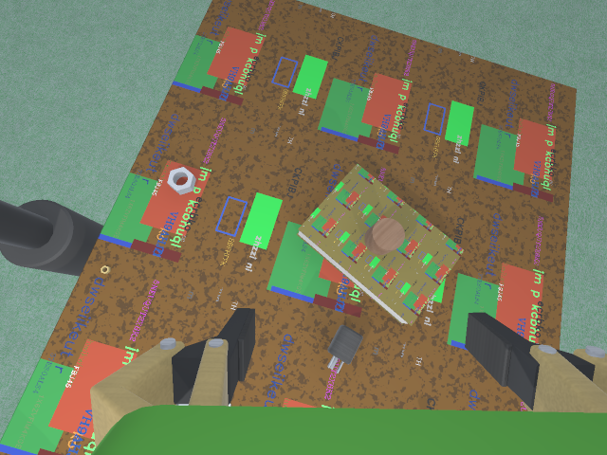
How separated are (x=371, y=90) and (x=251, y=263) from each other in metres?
0.346

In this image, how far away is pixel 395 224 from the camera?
40.6cm

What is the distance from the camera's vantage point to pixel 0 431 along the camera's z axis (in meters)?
1.138

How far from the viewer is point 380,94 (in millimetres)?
533

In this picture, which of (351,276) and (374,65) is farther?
(374,65)

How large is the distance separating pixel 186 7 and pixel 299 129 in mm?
1644

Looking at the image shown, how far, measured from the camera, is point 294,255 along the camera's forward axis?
45.3cm

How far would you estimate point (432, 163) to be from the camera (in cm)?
50.9

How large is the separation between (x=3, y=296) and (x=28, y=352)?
247 millimetres

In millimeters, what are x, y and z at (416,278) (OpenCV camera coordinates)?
(152, 68, 428)

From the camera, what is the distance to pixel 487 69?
1.858 feet

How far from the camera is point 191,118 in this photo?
49.1cm

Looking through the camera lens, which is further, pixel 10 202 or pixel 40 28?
pixel 40 28

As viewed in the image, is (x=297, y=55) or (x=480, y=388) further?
(x=297, y=55)

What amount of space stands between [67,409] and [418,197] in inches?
21.32

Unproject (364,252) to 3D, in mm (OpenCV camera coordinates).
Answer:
(83, 34, 431)

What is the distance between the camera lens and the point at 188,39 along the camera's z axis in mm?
1616
